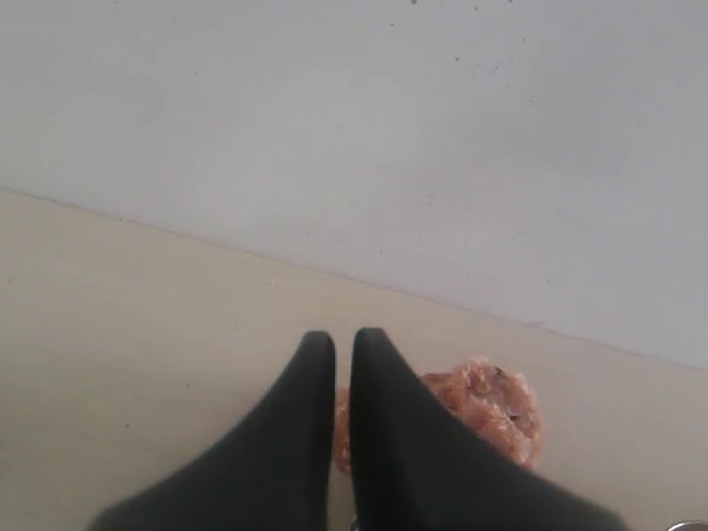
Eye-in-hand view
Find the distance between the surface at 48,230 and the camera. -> About 63.0 cm.
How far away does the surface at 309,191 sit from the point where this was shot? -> About 67.6 cm.
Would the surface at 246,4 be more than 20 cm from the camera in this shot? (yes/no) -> Yes.
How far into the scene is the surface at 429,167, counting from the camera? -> About 66.2 cm.
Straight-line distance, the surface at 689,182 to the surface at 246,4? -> About 51.9 cm.
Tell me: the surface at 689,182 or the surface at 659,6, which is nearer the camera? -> The surface at 659,6.
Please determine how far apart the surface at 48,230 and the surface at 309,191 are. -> About 28.2 cm.
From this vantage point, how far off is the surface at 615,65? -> About 60.1 cm.
